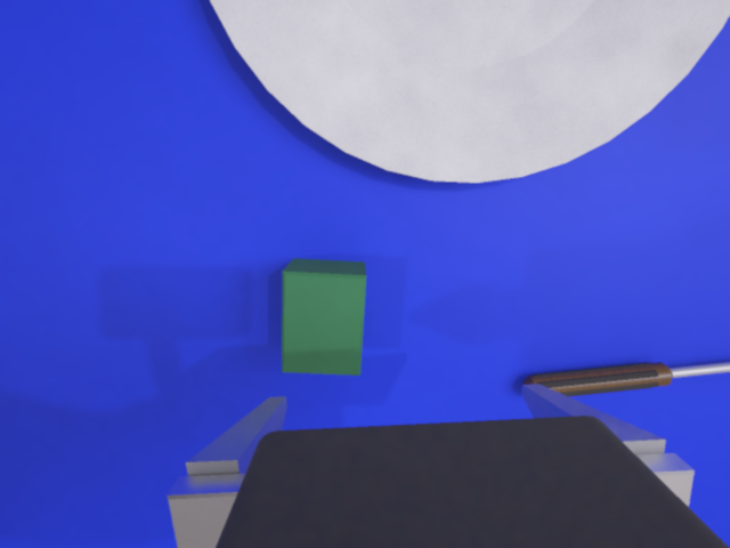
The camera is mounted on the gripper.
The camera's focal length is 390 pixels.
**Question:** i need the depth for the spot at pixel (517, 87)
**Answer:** 17.4 centimetres

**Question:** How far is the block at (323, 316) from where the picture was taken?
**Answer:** 17.1 centimetres

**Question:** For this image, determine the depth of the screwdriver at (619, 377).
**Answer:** 20.3 centimetres

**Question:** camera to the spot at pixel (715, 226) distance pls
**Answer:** 19.9 centimetres

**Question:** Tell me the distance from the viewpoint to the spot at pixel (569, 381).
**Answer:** 20.4 centimetres

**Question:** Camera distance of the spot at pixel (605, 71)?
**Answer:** 17.0 centimetres

